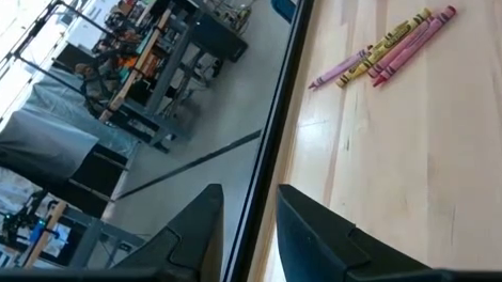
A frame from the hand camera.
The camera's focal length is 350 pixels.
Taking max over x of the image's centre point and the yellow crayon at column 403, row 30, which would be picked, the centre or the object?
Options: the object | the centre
the object
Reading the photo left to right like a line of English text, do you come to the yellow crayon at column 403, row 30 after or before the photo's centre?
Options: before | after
after
